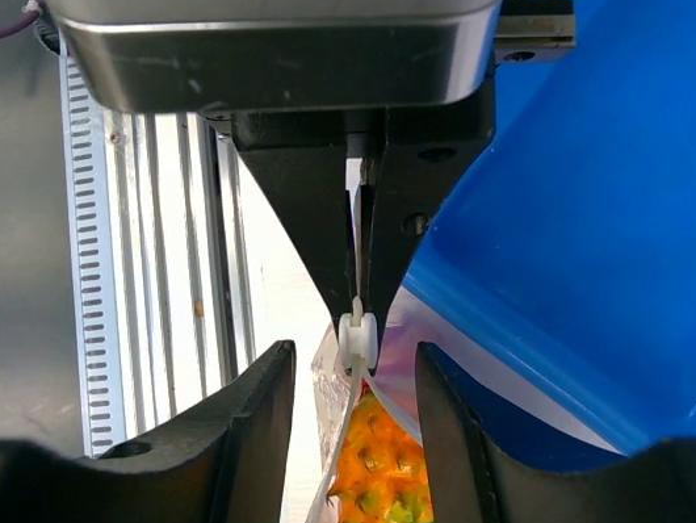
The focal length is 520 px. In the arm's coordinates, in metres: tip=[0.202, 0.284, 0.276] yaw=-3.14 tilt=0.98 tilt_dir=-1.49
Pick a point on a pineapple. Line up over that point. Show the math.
Pineapple: at (378, 486)
Where the gripper would land: (354, 352)
Gap right in the picture ≈ -0.003 m
Gap up in the picture ≈ -0.072 m
Picture right, in the arm's axes = (cos(yaw), sin(yaw)) = (cos(-3.14), sin(-3.14)) = (-1.000, -0.002)
Picture up, in the arm's axes = (-sin(yaw), cos(yaw)) = (0.002, -1.000)
Move = gap right · picture right + gap up · picture up = -0.003 · (-1.000, -0.002) + (-0.072) · (0.002, -1.000) = (0.003, 0.072) m
New position = tip + move = (0.202, 0.284) + (0.003, 0.072) = (0.205, 0.356) m
Distance to move = √(0.003² + 0.072²) = 0.072 m
Lined up before moving (within 0.02 m)? 0.072 ≥ 0.02, so no
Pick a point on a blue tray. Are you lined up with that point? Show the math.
Blue tray: at (600, 250)
Where the gripper would land: (354, 352)
Gap right in the picture ≈ 0.158 m
Gap up in the picture ≈ 0.070 m
Picture right, in the arm's axes = (cos(yaw), sin(yaw)) = (cos(-3.14), sin(-3.14)) = (-1.000, -0.002)
Picture up, in the arm's axes = (-sin(yaw), cos(yaw)) = (0.002, -1.000)
Move = gap right · picture right + gap up · picture up = 0.158 · (-1.000, -0.002) + 0.070 · (0.002, -1.000) = (-0.158, -0.070) m
New position = tip + move = (0.202, 0.284) + (-0.158, -0.070) = (0.044, 0.214) m
Distance to move = √((-0.158)² + (-0.070)²) = 0.173 m
Lined up (within 0.02 m)? 0.173 ≥ 0.02, so no
